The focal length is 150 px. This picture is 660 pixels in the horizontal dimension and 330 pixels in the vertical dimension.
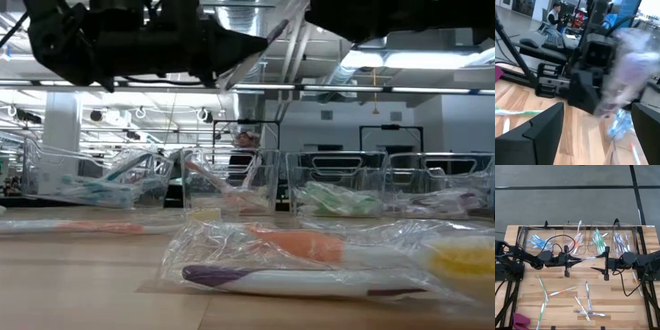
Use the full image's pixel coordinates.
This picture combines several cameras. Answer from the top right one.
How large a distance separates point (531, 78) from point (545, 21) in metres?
4.45

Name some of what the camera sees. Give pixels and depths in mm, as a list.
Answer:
- brush (632, 75): 106 mm

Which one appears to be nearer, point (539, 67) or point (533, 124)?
point (533, 124)

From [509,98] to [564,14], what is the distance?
4022 mm

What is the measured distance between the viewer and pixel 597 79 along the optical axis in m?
0.24

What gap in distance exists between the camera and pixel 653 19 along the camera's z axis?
465.6 centimetres

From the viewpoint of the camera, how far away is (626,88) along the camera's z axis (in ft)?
0.38

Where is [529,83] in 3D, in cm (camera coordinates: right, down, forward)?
(-19.6, 0.3, 62.7)

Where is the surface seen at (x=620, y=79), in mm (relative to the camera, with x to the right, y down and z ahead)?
(33, -2, 114)

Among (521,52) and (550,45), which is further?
(550,45)

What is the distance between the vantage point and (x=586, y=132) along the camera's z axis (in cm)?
48.7

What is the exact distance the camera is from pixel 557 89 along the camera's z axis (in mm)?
245

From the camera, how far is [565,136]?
1.452 ft

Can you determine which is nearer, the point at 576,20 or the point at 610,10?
the point at 610,10

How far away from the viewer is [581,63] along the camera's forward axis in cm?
26.6

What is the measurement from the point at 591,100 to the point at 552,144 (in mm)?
112

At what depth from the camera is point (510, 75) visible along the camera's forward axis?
648 mm

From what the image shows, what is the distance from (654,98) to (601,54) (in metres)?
4.26
